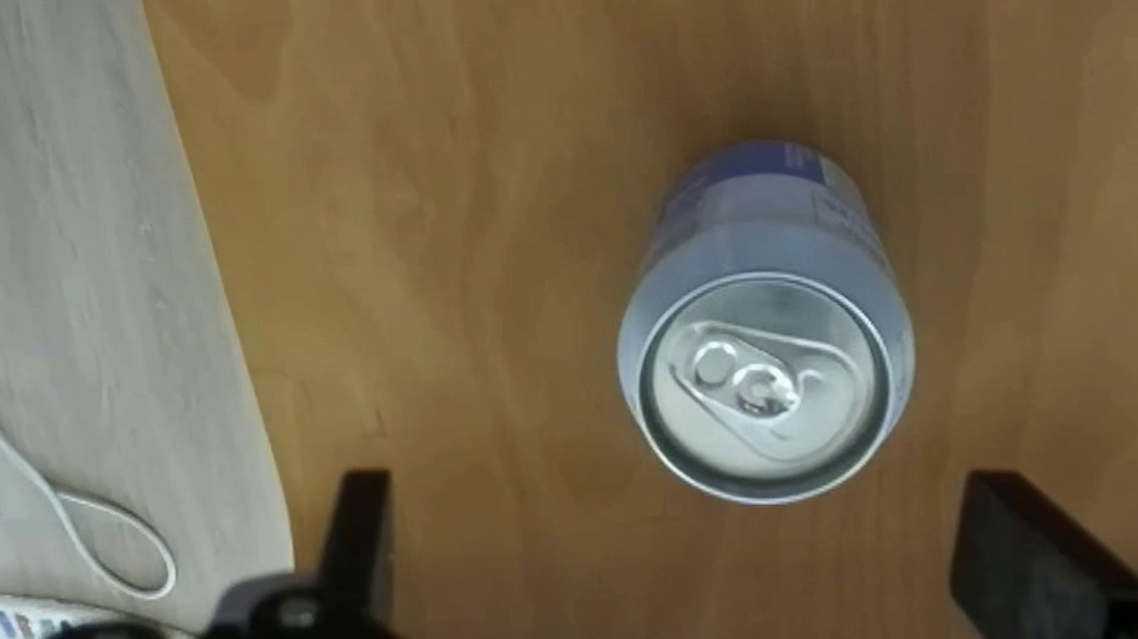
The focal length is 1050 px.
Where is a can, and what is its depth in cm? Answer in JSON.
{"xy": [766, 338], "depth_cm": 25.4}
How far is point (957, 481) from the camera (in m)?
0.360
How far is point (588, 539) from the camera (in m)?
0.395
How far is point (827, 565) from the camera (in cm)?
38.3
